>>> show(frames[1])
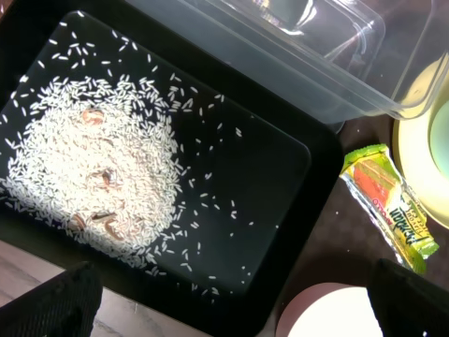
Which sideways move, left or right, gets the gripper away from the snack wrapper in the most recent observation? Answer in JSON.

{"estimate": "left"}

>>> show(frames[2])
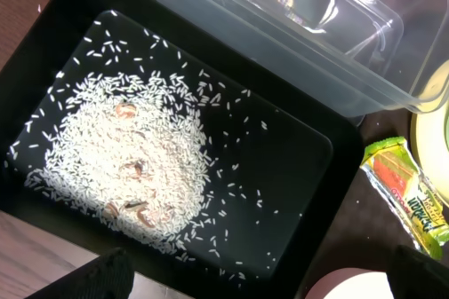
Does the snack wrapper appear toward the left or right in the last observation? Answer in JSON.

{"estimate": "right"}

